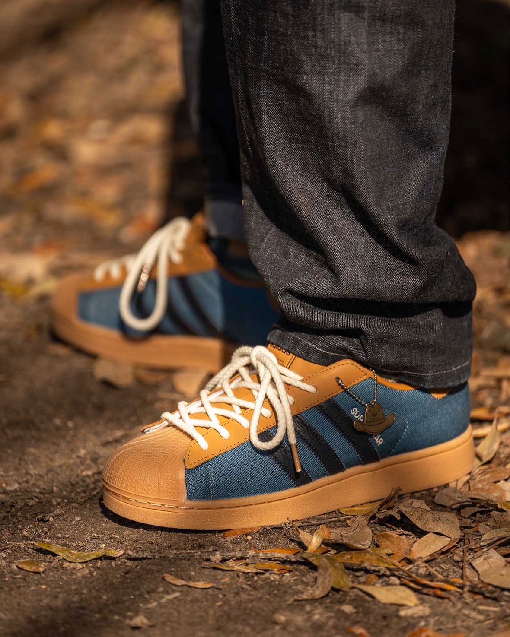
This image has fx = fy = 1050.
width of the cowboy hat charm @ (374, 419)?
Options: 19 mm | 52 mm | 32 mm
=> 32 mm
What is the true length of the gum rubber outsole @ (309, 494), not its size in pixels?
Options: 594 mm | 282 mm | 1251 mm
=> 282 mm
